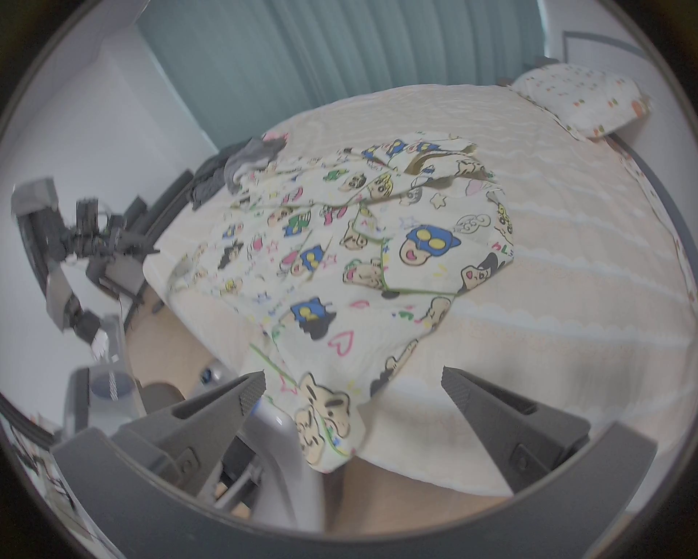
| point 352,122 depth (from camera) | 53.4cm. |
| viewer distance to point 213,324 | 23.6cm. |
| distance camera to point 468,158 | 19.5cm. |
